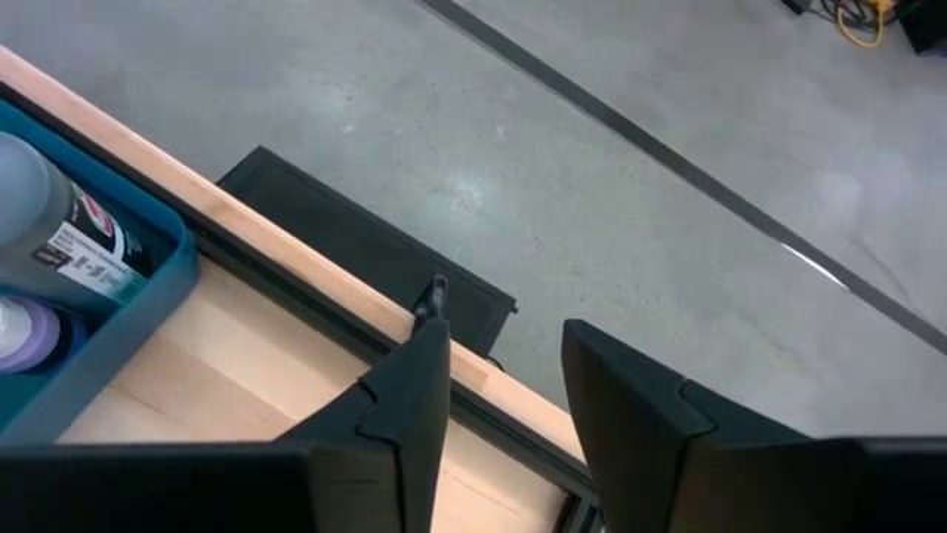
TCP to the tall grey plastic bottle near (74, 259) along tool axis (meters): 0.093
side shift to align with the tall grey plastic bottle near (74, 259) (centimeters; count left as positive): 17.8
